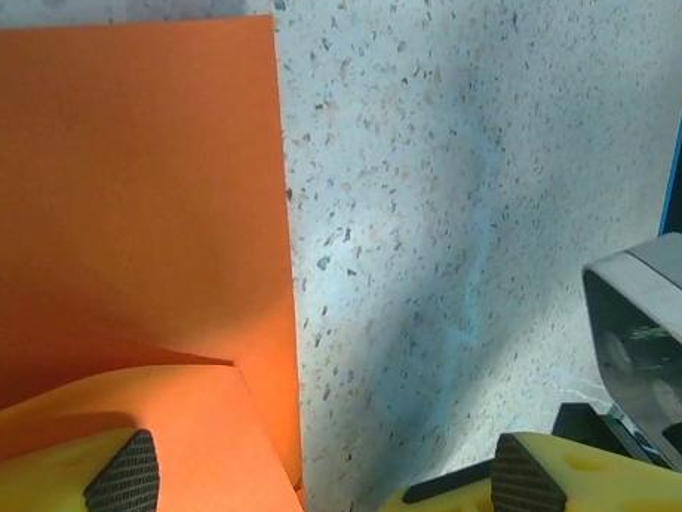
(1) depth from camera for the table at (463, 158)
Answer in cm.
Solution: Around 17.6 cm
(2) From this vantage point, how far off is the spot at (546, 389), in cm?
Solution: Around 32.1 cm
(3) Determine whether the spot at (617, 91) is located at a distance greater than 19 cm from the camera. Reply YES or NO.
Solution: YES
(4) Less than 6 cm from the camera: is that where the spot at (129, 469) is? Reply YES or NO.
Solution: NO
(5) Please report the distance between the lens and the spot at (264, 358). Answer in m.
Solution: Around 0.113 m
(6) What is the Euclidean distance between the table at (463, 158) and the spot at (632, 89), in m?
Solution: Around 0.214 m
